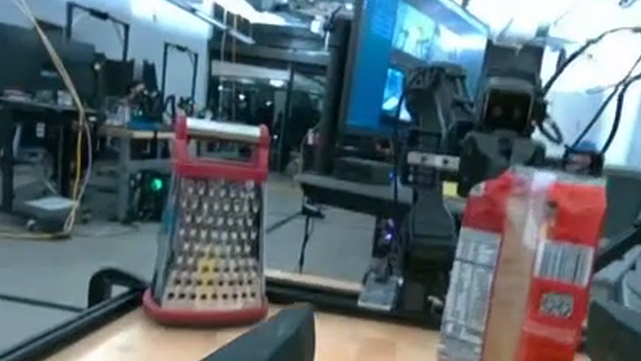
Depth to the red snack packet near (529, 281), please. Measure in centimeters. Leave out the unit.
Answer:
36.0
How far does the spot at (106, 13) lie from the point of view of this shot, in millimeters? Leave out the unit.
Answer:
5465
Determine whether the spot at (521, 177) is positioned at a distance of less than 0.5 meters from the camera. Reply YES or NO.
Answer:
YES.
